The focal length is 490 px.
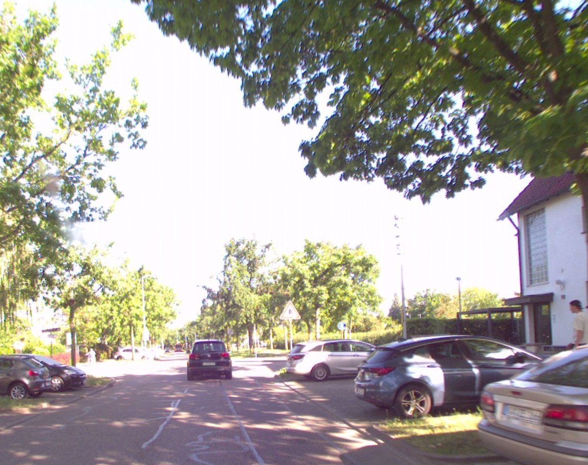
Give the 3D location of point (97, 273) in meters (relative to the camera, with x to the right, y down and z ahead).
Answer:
(-8.52, 1.59, 20.05)

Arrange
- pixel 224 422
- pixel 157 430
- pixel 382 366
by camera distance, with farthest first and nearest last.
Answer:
pixel 382 366 > pixel 224 422 > pixel 157 430

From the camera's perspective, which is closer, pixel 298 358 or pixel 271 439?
pixel 271 439

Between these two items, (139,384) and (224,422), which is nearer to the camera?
(224,422)

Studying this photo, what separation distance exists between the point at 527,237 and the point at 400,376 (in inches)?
676

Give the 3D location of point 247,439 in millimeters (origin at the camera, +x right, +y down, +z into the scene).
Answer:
(-697, 3065, 6937)

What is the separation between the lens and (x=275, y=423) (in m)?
8.55

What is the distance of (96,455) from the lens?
6.06 metres

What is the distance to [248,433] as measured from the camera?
7.71 metres

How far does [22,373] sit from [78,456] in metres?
9.39

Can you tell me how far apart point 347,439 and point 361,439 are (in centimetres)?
22

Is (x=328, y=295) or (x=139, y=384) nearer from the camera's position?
(x=139, y=384)

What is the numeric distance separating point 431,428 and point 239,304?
40888mm

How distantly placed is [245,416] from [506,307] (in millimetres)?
18601

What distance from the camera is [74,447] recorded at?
660 centimetres

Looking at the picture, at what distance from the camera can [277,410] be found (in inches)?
409

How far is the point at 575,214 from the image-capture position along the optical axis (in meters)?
21.1

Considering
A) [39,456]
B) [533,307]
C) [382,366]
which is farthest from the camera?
[533,307]

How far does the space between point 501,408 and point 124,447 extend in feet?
16.4

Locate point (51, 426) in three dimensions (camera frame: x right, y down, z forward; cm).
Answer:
(-495, 380, 874)

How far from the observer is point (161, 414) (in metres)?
9.60

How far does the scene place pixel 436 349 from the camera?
934 centimetres

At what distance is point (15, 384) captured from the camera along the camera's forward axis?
13495mm
